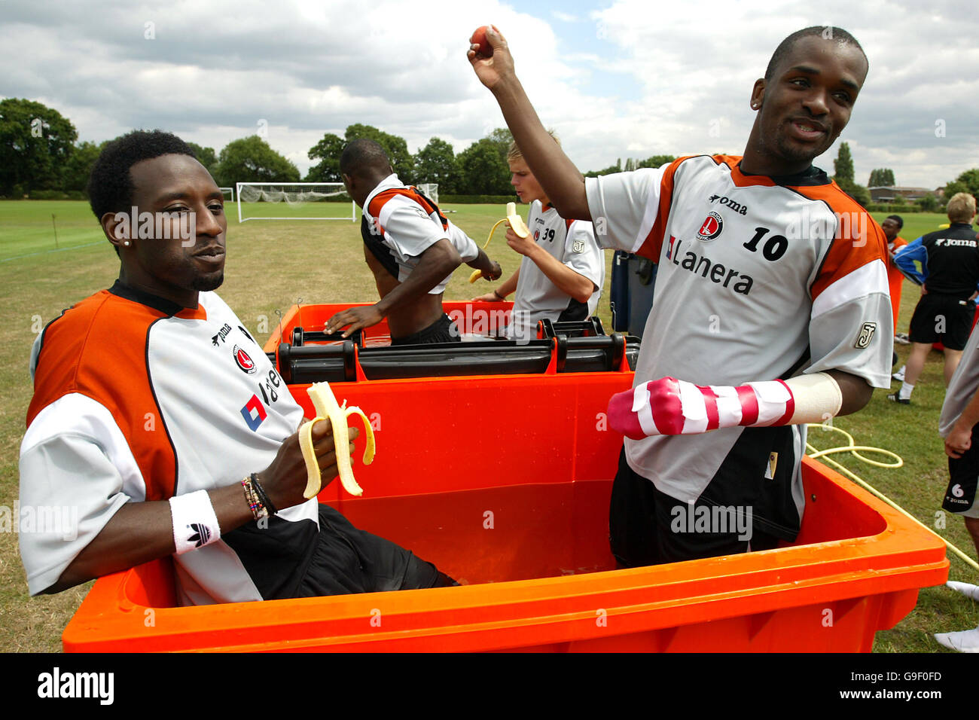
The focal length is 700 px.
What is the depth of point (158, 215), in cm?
112.7
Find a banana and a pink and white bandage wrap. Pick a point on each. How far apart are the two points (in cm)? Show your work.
Banana: at (339, 439), depth ≈ 98.2 cm
Pink and white bandage wrap: at (721, 406), depth ≈ 106.5 cm
Gap in the image plane ≈ 56.4 cm
Depth gap = 106.5 − 98.2 = 8.3 cm
Distance = √(gap in the image plane² + depth gap²) = √(56.4² + 8.3²) = 57.0 cm
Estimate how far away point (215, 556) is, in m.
1.141
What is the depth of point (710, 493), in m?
1.282
